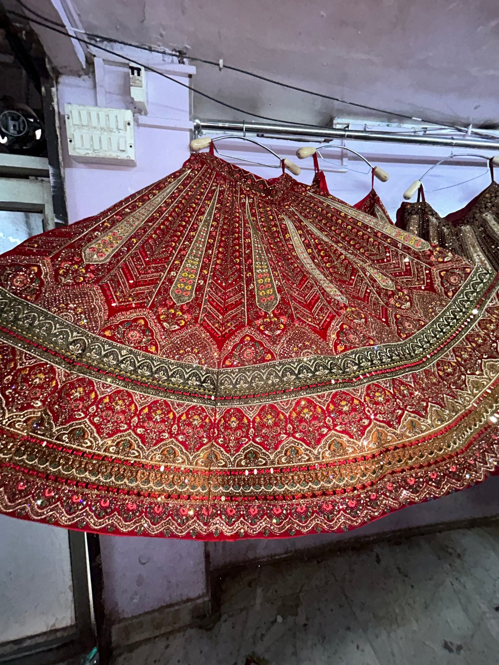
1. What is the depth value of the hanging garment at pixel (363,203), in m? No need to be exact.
about 1.35 metres
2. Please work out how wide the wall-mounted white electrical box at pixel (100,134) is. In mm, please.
about 281 millimetres
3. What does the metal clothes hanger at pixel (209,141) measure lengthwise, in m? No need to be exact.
about 0.35 metres
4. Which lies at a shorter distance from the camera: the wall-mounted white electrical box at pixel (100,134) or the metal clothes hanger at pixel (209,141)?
the metal clothes hanger
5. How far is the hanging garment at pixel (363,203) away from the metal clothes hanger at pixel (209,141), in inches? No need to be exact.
about 27 inches
